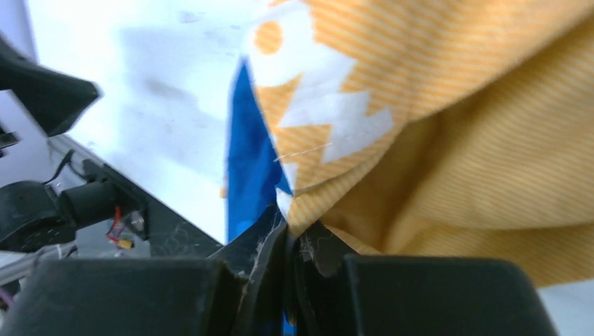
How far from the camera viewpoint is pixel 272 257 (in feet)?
0.267

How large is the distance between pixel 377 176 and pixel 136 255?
454mm

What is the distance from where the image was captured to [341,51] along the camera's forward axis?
0.343 ft

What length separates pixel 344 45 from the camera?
0.341 feet

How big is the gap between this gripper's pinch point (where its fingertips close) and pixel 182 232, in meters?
0.285

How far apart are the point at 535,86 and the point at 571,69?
0.040ft

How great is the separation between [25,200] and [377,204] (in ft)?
1.426

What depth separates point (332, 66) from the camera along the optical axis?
0.106 meters

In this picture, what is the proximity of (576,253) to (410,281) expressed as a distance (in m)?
0.171

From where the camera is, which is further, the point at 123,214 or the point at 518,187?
the point at 123,214

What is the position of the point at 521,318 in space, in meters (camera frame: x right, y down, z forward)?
(0.022, 0.015, 0.029)

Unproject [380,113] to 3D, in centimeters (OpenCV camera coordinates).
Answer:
(3.3, -2.1, 11.5)

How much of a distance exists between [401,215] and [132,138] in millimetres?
370

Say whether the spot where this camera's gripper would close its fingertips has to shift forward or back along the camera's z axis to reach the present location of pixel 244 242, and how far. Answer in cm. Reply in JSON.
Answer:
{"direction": "back", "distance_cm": 6.2}

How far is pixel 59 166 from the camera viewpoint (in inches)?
23.97

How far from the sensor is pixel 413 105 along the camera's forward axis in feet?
0.407

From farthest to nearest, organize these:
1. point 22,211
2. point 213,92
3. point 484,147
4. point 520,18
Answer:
point 22,211, point 213,92, point 484,147, point 520,18

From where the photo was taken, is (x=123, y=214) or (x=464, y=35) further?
(x=123, y=214)

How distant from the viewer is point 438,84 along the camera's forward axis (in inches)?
4.88

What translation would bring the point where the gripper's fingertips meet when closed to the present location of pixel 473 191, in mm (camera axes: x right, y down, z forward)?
(94, -6, 4)

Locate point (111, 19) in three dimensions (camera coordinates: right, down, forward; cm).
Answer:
(-22.5, -18.2, 36.9)

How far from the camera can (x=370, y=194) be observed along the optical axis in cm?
19.2

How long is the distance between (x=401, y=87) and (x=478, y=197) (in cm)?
7.9

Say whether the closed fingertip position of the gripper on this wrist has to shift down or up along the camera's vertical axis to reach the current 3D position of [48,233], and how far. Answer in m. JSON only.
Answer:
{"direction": "down", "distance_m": 0.068}

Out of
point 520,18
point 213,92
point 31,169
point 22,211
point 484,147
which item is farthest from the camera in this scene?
point 31,169

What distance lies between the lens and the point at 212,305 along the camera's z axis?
39 millimetres

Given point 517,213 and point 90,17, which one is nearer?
point 517,213
